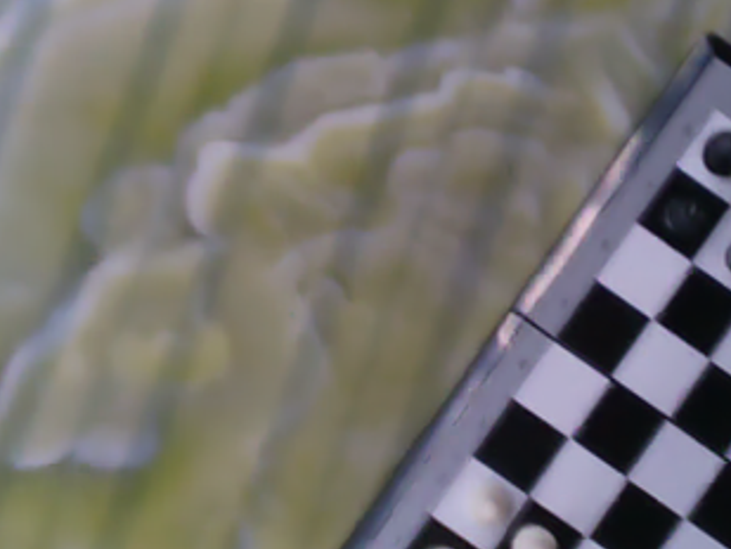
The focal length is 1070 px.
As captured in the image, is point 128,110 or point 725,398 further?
point 128,110

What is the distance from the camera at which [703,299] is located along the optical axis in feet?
1.09

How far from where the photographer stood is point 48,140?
36.0cm

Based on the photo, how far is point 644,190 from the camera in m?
0.33

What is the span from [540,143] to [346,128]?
2.53 inches

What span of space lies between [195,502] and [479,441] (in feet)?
0.31

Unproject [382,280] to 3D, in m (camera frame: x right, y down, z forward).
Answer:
(0.005, 0.002, 0.353)

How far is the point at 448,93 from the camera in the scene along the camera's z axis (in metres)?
0.35

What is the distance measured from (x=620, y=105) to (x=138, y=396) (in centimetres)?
18.5

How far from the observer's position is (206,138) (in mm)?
358

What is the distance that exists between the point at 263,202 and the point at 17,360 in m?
0.09

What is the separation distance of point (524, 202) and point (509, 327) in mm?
44

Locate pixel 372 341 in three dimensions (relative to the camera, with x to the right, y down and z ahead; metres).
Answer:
(0.002, 0.022, 0.352)

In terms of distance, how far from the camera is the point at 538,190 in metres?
0.35

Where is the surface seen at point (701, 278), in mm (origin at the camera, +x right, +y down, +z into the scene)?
(107, 1, 332)

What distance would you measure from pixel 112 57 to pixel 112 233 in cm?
5.7

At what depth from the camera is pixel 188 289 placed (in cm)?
35.6

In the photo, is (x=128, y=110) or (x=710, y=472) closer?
(x=710, y=472)

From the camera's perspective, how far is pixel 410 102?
35.5 centimetres

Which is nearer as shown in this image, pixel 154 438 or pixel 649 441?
pixel 649 441

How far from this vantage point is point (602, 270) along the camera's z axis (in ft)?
1.10
